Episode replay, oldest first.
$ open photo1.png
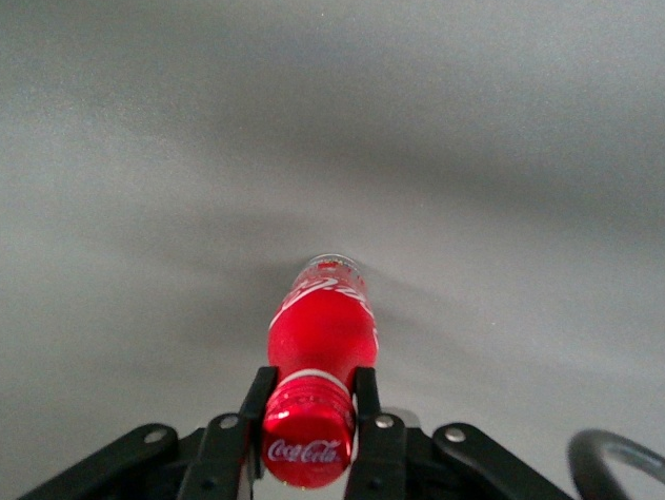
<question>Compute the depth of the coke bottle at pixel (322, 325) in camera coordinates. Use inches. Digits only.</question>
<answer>5.9</answer>
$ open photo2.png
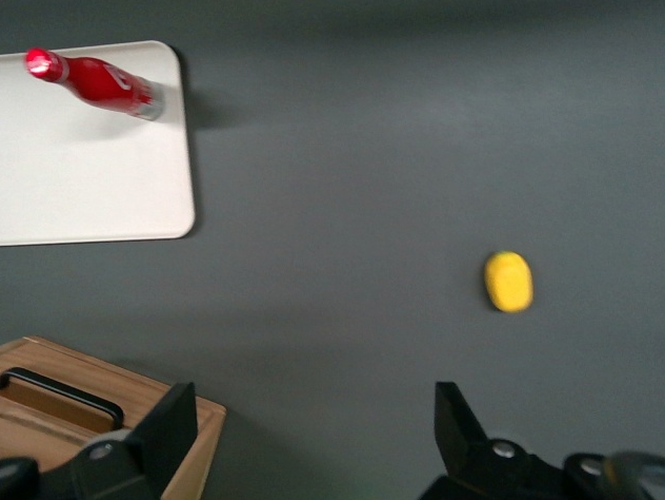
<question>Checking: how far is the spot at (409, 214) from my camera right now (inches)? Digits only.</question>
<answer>21.8</answer>
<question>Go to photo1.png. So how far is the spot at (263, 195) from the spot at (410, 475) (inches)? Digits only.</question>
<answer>8.7</answer>
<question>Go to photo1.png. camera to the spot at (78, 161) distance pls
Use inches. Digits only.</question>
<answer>11.2</answer>
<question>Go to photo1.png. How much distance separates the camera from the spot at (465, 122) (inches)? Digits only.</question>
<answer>10.7</answer>
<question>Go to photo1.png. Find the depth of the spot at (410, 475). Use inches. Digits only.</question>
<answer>3.7</answer>
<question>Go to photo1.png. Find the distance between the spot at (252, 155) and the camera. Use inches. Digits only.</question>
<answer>11.0</answer>
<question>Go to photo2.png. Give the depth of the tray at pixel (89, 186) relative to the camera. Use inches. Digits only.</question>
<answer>23.1</answer>
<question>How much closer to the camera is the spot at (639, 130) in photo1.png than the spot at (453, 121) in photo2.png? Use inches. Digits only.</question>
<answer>10.3</answer>
